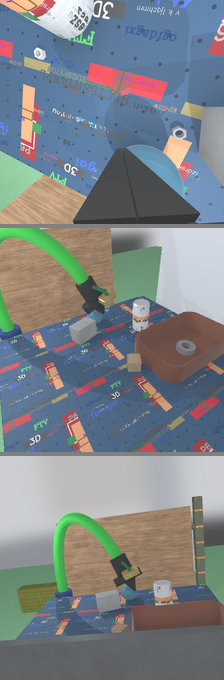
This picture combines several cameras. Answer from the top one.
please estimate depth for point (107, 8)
12.7 cm
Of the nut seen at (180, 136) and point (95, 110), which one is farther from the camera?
point (95, 110)
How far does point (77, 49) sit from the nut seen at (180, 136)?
16.1 cm
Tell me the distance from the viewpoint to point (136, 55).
12.8 cm
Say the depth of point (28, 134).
20.3 cm
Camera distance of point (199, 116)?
12.3 cm
